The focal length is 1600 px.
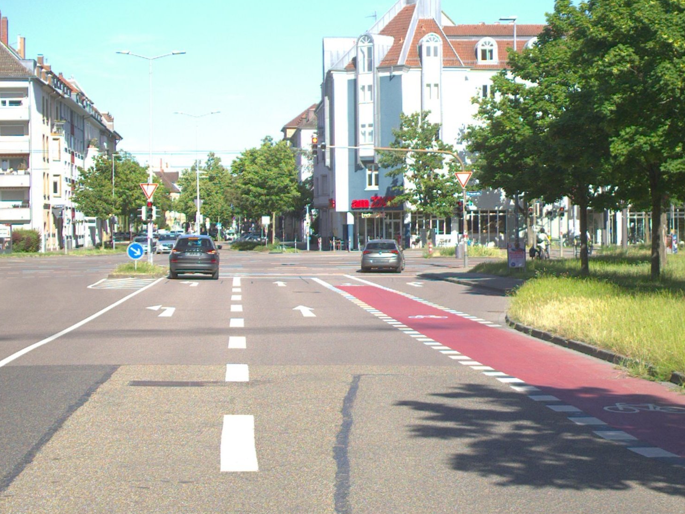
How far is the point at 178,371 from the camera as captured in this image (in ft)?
59.3

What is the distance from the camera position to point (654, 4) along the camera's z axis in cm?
3603

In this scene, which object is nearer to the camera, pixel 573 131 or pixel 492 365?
pixel 492 365

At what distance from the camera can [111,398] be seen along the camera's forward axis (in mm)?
15152

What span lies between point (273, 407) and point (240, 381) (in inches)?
103

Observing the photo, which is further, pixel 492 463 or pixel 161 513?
pixel 492 463

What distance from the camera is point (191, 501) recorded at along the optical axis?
9.35 m

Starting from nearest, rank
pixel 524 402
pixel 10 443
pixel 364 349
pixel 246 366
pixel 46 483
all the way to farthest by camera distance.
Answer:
1. pixel 46 483
2. pixel 10 443
3. pixel 524 402
4. pixel 246 366
5. pixel 364 349

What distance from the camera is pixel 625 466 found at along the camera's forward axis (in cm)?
1096

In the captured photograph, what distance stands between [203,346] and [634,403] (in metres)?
8.88

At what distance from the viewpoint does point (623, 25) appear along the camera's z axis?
3620 cm

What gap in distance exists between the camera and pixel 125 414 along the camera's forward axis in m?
13.8

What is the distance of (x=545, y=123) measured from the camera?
5201cm

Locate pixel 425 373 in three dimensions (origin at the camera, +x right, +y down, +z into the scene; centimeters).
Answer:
(95, 133, 1833)

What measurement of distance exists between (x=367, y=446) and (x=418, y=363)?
26.7 ft

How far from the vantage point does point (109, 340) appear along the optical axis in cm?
2359

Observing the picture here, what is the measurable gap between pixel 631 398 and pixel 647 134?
70.9ft

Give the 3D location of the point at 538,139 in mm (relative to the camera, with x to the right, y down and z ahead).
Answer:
(6220, -3716, 50495)

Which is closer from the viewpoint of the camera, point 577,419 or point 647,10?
point 577,419

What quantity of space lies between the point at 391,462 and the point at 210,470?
127 cm

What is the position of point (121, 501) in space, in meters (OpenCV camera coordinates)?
(-1.29, 1.42, 9.34)

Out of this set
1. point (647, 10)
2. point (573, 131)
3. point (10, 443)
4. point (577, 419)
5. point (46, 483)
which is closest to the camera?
point (46, 483)

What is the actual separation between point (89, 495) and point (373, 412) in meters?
4.80
